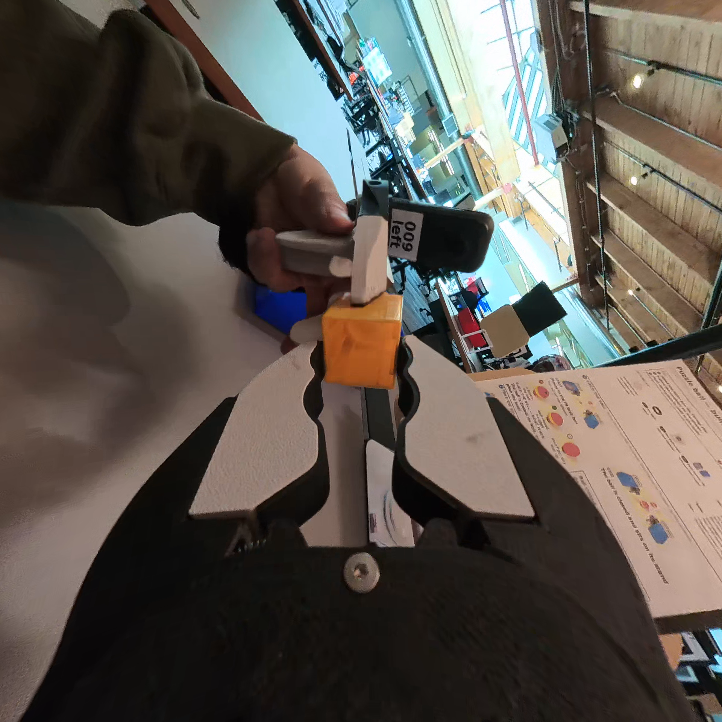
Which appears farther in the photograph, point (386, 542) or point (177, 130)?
point (386, 542)

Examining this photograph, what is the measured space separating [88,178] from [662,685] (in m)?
0.308

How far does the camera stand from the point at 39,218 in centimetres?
24.1

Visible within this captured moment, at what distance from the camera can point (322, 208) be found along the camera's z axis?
0.588ft

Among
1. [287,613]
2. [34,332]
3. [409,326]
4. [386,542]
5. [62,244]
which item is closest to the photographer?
[287,613]

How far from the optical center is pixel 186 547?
0.186 feet

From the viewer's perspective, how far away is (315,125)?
0.952 metres

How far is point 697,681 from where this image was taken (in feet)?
6.265

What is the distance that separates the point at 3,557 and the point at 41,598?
3.0 cm

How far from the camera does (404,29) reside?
4.628m

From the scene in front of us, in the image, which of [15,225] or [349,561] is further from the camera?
[15,225]

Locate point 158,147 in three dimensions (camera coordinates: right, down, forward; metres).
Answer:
(-0.128, -0.135, 0.191)

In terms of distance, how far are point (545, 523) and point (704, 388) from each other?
596 millimetres

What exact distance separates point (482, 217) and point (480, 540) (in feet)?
0.738

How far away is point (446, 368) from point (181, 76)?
243 mm

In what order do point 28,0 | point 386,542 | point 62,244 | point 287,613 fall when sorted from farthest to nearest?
1. point 386,542
2. point 62,244
3. point 28,0
4. point 287,613

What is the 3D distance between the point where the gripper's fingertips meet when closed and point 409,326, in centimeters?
391.1

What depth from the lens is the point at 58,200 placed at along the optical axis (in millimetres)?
200

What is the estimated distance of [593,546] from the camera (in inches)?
2.25

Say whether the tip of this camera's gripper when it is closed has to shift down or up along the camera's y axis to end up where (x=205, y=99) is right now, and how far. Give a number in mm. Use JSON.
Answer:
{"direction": "up", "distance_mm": 167}

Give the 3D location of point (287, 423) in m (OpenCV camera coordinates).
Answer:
(-0.020, 0.017, 0.084)

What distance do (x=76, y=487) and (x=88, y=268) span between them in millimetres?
178

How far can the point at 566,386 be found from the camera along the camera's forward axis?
442 mm

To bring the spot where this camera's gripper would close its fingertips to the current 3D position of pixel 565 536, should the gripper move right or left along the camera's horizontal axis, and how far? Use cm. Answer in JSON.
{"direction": "right", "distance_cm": 3.9}

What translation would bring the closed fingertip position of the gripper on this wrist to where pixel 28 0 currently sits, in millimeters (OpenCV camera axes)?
(-174, -180, 13)

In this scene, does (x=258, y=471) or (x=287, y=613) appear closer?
(x=287, y=613)

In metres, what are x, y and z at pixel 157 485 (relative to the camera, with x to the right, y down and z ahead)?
(-0.045, 0.028, 0.068)
